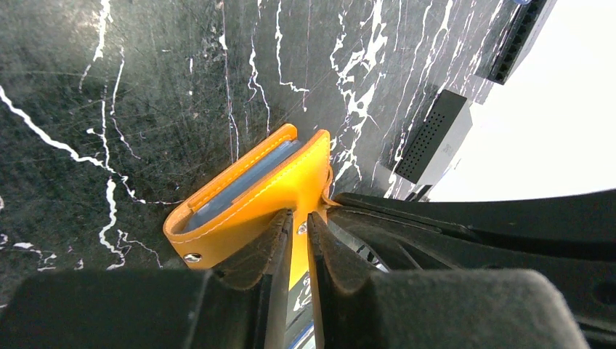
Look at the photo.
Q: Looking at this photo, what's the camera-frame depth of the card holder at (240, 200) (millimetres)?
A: The depth is 117 mm.
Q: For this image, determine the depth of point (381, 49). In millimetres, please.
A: I'd estimate 174 mm.
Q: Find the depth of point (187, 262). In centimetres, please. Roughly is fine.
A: 12 cm from the camera.
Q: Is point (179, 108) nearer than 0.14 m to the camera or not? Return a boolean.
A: true
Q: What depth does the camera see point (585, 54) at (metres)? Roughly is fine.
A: Point (585, 54) sits about 0.49 m away.
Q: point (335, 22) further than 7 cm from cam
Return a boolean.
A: true
